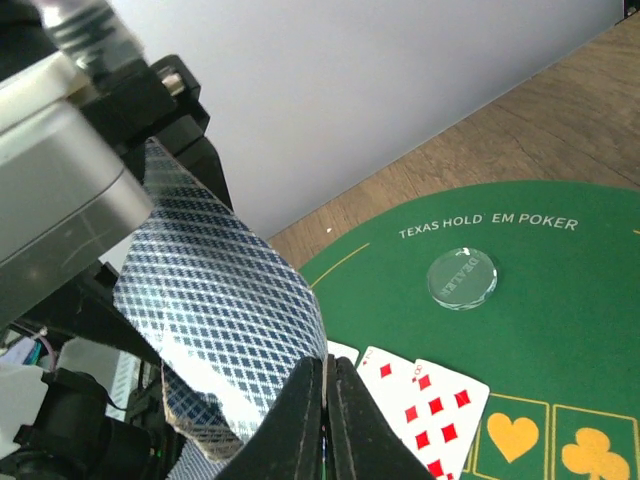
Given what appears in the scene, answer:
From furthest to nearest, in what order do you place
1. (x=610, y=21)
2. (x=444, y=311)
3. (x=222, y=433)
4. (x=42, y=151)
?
(x=610, y=21), (x=444, y=311), (x=222, y=433), (x=42, y=151)

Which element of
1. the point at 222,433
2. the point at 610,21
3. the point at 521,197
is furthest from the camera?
the point at 610,21

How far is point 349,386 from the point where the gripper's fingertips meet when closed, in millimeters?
20

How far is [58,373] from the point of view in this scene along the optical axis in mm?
341

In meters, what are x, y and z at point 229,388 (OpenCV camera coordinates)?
(-0.023, 0.039, 0.102)

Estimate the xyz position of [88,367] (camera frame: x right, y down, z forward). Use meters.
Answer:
(-0.356, 0.198, 0.599)

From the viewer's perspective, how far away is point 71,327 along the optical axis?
12.5 cm

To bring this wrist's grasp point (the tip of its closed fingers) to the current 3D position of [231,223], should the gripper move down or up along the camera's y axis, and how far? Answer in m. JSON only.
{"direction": "up", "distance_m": 0.039}

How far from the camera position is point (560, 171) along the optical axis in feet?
1.226

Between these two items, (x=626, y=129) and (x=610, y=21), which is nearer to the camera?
(x=626, y=129)

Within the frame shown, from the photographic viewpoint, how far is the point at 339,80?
20.04 inches

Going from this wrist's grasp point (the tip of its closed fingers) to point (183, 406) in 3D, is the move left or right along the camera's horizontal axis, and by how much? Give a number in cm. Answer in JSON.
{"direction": "left", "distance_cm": 3.9}

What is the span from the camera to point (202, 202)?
0.111m

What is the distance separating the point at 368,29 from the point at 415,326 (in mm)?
360

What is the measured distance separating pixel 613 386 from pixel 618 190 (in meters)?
0.172

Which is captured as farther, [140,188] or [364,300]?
[364,300]

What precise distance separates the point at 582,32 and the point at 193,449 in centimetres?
70.6

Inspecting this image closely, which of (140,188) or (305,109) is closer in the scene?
(140,188)

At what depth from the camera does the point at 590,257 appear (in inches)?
12.08

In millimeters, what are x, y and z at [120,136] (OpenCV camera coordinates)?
(-38, -20, 74)

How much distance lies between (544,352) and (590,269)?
0.078 m

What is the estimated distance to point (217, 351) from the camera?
0.339ft

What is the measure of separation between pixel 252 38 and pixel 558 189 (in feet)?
1.217

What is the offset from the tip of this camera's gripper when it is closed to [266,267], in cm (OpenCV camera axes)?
(-1.6, -2.6, 1.7)

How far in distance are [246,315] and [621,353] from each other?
10.81 inches

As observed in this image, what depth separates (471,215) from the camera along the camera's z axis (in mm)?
394

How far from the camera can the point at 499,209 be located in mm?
381
